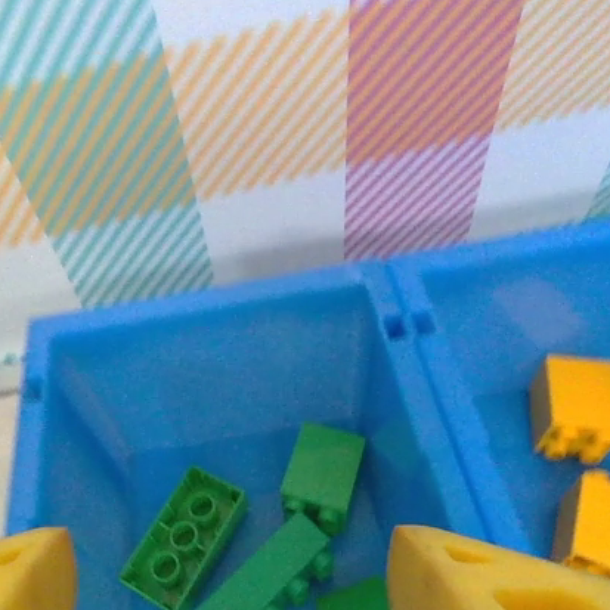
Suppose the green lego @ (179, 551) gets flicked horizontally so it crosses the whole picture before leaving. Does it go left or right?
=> Right.
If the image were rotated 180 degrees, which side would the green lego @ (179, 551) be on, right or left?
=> Right.
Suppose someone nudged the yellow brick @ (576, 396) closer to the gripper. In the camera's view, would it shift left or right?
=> Left.
